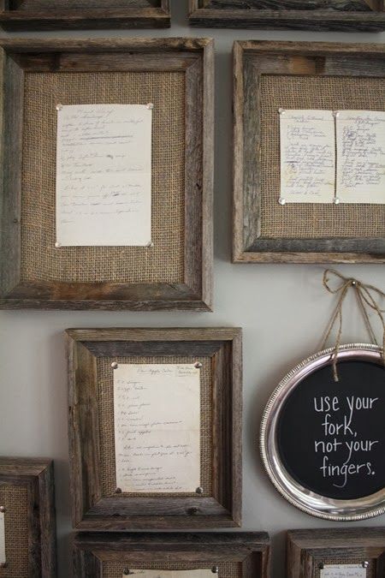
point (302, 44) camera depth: 1.4 meters.
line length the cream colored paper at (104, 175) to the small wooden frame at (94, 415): 0.4 meters.
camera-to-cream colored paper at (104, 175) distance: 1.4 meters.
